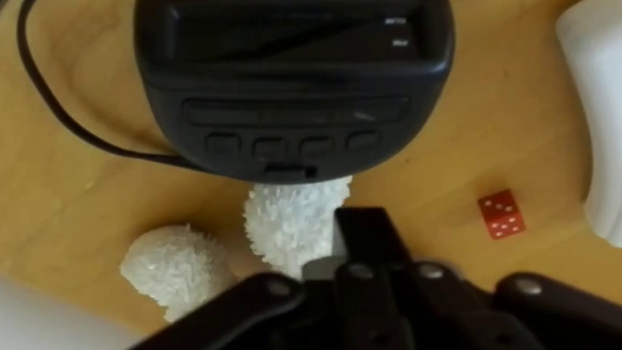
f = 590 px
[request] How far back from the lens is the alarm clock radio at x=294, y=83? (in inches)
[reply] 6.8
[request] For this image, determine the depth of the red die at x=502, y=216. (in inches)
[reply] 10.9
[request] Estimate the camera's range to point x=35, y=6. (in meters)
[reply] 0.192
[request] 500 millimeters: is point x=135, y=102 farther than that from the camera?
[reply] nope
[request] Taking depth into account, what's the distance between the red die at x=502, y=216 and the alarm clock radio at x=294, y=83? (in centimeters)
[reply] 14.5
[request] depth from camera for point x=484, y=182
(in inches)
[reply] 11.0
